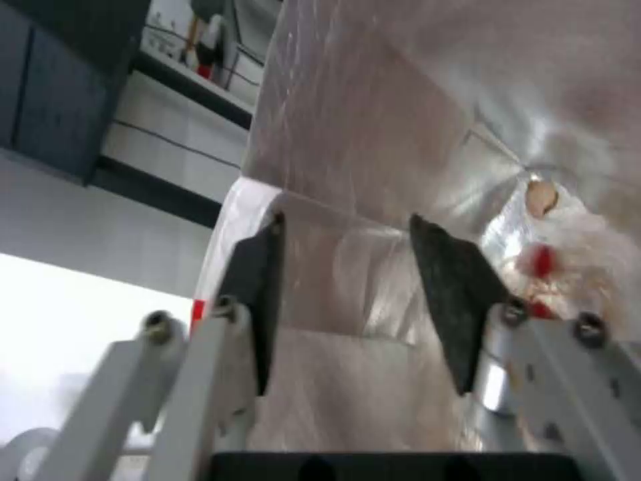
Q1. How long would a straight line from the spot at (45, 183) to the spot at (147, 246) be (centimeters)?
A1. 21.5 cm

Q2. Tell me the distance from the viewpoint to the spot at (60, 316). Report lengths in centimeters.
A2. 66.3 cm

Q3. Distance of the spot at (49, 309) from the lens (centimeters)?
A3. 64.6 cm

Q4. whats closer to the camera the spot at (17, 214) or the spot at (125, 206)
A4. the spot at (17, 214)

Q5. hey which is further back, the spot at (81, 292) or the spot at (147, 246)
A5. the spot at (147, 246)

Q6. what depth is the spot at (45, 183) at
Report lengths in centimeters.
A6. 67.9 cm

